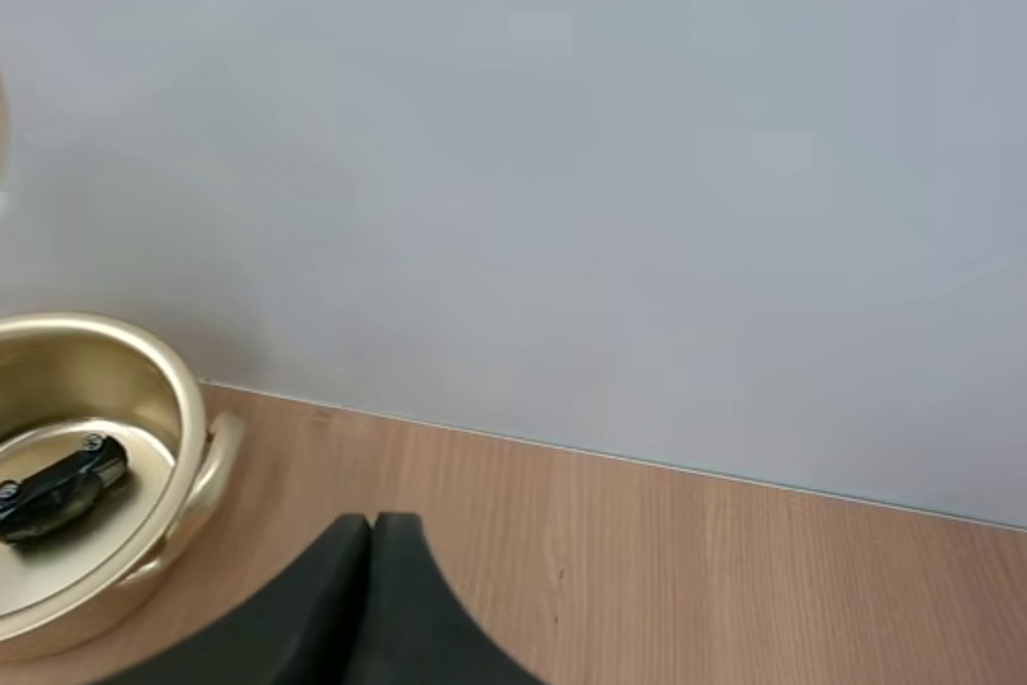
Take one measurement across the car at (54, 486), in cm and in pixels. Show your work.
True size ≈ 3.0 cm
Endpoints: (44, 467), (74, 520)
Size in pixels = √((74 - 44)² + (520 - 467)²) = 61 px
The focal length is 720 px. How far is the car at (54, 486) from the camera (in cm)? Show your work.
Depth = focal length × true size / size in pixels = 720 × 3.0 / 61 = 35.4 cm
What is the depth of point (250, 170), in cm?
29.4
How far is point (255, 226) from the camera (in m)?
0.318
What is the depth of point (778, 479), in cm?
38.7
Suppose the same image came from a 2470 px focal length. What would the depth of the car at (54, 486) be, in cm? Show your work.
Depth = focal length × true size / size in pixels = 2470 × 3.0 / 61 = 121.5 cm
